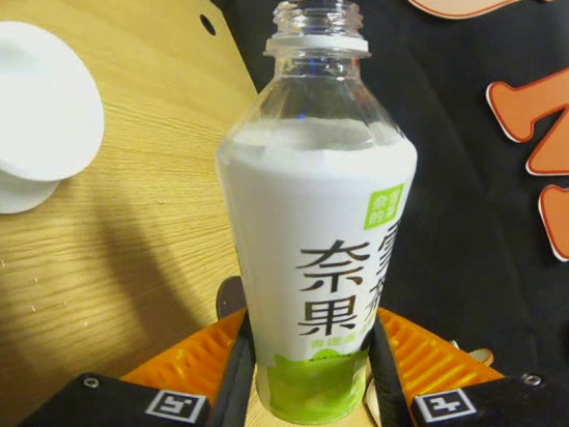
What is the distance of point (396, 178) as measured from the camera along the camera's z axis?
0.082m

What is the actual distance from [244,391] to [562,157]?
0.578 m

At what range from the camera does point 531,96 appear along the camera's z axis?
0.408 metres

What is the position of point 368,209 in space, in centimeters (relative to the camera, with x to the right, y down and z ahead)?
(2.1, -0.1, 8.3)

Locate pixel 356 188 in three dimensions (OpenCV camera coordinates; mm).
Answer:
(17, -7, 78)

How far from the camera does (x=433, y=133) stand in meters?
0.493

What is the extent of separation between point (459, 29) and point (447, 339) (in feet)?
2.106

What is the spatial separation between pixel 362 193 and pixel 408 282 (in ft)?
1.729

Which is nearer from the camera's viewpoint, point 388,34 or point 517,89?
point 517,89

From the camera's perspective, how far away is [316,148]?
0.077m

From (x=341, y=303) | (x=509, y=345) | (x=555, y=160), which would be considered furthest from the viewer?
(x=509, y=345)

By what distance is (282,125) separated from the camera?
3.20 inches

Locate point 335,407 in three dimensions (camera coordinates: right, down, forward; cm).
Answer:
(2.2, 10.8, 13.4)

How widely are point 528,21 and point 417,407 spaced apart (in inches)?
26.52

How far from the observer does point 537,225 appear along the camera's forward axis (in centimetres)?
43.4

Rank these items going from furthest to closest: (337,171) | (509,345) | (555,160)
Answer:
(509,345), (555,160), (337,171)

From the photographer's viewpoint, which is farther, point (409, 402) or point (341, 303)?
point (341, 303)

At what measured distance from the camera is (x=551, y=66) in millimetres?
381

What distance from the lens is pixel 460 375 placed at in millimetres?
86

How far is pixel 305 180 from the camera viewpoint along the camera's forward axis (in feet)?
0.251

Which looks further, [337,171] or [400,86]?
[400,86]

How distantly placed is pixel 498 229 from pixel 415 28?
426 millimetres

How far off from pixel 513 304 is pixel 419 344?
512 millimetres
